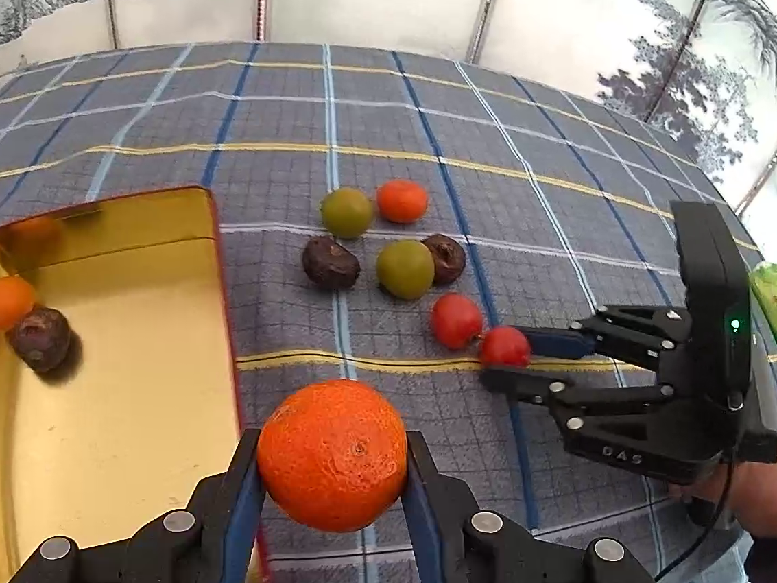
With image x growing to the right, if the target is the dark fruit at pixel [330, 265] and the gripper is at the red fruit at pixel [456, 317], is the error (target x minus gripper x) negative or positive?
(A) positive
(B) negative
Answer:
B
Would a block dropped immediately to the image-left of the dark fruit at pixel [330, 265] crowd the space between the dark fruit at pixel [330, 265] and the red fruit at pixel [456, 317]?
(A) yes
(B) no
Answer:
B
